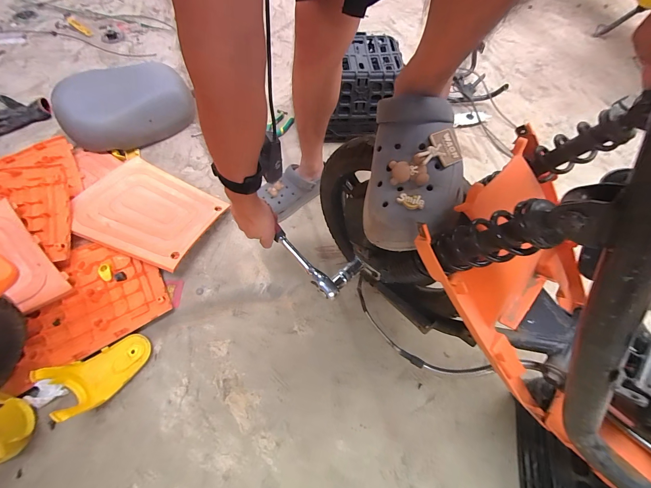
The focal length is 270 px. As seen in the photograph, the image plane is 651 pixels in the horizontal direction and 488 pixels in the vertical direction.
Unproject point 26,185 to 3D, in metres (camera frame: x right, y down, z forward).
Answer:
(-0.709, -0.139, 0.650)

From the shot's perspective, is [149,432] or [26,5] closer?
[149,432]

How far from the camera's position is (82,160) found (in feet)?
2.594

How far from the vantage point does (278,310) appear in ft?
2.142

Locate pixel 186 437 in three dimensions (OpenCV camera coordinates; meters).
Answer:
(-0.268, 0.372, 0.528)

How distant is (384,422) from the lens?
0.554m

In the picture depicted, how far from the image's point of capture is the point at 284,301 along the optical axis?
0.662 metres

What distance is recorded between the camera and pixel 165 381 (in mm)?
575

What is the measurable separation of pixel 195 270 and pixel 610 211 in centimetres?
72.6

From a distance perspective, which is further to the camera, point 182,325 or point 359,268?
point 182,325

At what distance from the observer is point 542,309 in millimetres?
400

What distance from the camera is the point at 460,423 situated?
56.7 centimetres

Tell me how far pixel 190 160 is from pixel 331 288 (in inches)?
26.52

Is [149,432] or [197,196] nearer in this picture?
[149,432]

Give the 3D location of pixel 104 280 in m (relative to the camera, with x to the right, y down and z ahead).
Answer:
(-0.511, 0.085, 0.635)

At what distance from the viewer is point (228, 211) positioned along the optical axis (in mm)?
757

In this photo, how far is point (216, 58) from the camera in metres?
0.220

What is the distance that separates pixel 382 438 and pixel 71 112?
43.29 inches

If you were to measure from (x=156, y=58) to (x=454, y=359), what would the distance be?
1.468 metres

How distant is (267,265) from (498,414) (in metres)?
0.607

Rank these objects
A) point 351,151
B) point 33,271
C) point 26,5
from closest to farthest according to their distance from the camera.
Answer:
point 351,151
point 33,271
point 26,5

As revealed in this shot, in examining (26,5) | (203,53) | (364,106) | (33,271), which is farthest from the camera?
(26,5)

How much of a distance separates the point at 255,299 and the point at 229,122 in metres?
0.470
